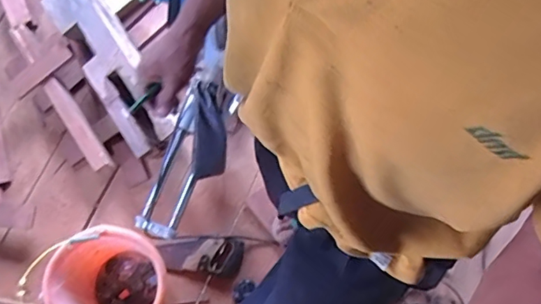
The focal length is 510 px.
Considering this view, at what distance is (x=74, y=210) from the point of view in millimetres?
1447

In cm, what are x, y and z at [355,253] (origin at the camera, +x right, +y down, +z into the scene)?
(9.3, 11.1, 55.7)

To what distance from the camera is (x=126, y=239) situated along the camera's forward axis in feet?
4.066

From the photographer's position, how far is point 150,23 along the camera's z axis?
5.184ft

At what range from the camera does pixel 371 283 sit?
1.998ft

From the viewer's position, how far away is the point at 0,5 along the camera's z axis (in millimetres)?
1643

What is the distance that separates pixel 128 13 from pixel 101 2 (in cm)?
9.0

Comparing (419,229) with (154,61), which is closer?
(419,229)

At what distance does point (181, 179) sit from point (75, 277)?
0.381 m

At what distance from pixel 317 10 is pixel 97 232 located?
1.088m

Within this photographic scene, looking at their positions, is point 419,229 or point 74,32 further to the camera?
point 74,32

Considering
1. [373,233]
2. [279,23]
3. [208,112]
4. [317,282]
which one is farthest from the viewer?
[208,112]

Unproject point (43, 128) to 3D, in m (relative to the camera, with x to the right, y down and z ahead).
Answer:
(-0.670, -0.068, 1.514)

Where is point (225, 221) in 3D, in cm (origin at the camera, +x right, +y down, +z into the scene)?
(-12.7, 19.4, 142.2)

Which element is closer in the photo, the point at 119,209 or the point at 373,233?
the point at 373,233

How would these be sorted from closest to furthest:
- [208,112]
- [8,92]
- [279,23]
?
[279,23]
[208,112]
[8,92]

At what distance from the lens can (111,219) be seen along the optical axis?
4.718 ft

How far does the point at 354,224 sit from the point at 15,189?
1288 mm

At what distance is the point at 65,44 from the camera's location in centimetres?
152.8

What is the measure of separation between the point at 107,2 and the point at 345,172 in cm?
129.6

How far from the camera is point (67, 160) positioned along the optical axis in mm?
1486

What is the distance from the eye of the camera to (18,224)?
141.4 centimetres

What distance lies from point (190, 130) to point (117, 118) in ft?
0.690
